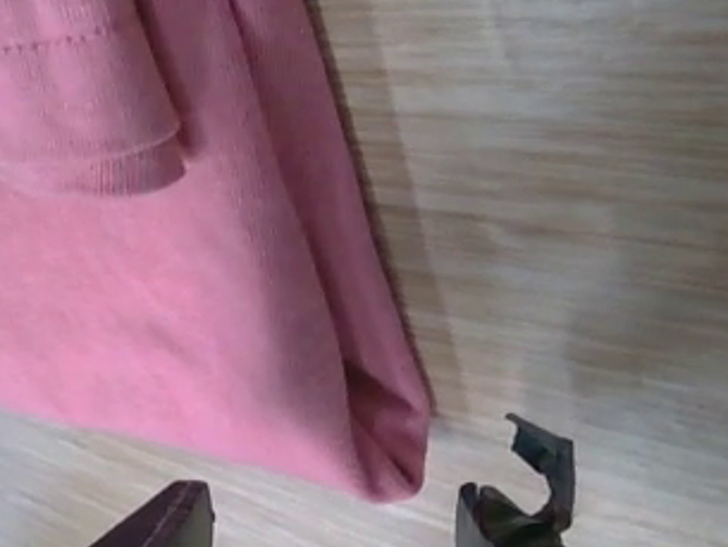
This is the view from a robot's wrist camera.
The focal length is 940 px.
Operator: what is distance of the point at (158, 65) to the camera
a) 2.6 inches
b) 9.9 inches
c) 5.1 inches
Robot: c) 5.1 inches
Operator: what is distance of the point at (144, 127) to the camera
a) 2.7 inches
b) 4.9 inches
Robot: b) 4.9 inches
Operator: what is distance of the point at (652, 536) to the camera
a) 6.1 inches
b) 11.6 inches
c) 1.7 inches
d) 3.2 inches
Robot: a) 6.1 inches
